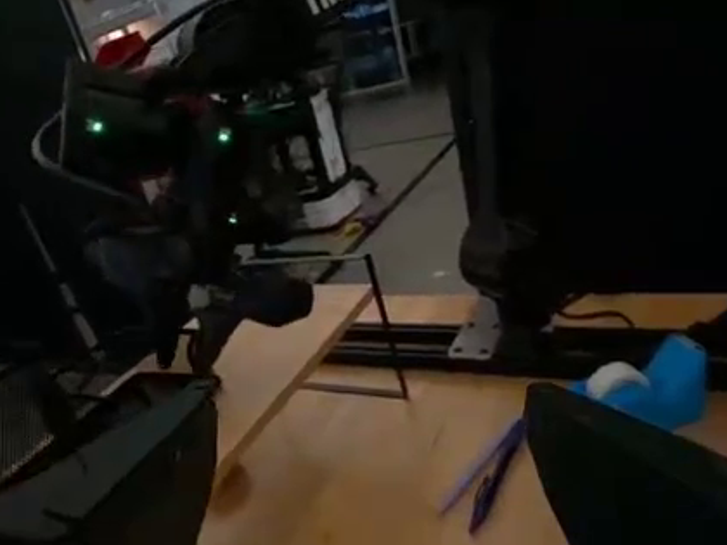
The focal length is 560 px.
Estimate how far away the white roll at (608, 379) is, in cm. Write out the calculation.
Physical size ≈ 4.5 cm
Edges: (587, 385), (639, 372)
Size in pixels = √((639 - 587)² + (385 - 372)²) = 54 px
Depth = focal length · physical size / size in pixels = 560 · 4.5 / 54 = 46.7 cm
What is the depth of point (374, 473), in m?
0.557
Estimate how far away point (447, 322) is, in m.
0.744
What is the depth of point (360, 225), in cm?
326.2
